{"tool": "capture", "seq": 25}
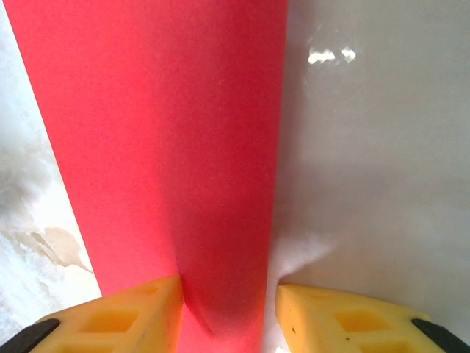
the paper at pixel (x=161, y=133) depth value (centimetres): 7
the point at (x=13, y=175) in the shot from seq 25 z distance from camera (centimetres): 12
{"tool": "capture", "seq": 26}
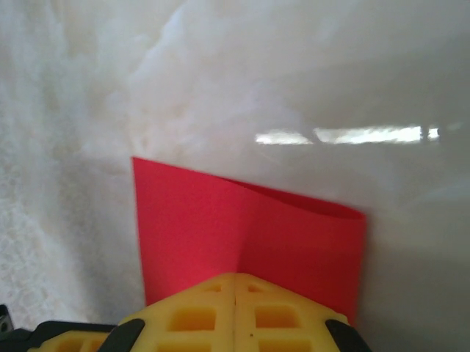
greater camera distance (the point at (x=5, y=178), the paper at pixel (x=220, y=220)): point at (x=5, y=178)
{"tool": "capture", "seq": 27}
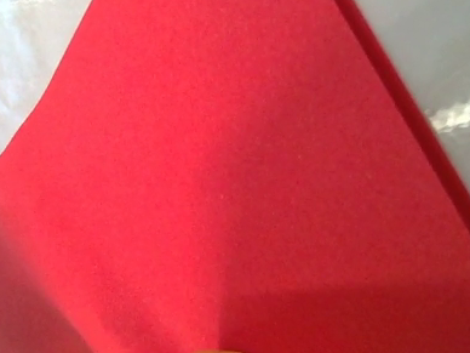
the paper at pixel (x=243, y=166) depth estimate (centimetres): 7
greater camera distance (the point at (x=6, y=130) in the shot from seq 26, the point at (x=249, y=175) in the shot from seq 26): point at (x=6, y=130) in the shot from seq 26
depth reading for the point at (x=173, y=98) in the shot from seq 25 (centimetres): 6
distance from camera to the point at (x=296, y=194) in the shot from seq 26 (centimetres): 7
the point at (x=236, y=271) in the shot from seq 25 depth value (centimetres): 8
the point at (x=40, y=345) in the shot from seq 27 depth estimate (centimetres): 16
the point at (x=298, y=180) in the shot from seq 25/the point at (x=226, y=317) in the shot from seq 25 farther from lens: point at (x=226, y=317) in the shot from seq 25
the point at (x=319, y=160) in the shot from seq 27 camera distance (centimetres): 6
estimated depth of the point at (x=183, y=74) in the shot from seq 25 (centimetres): 6
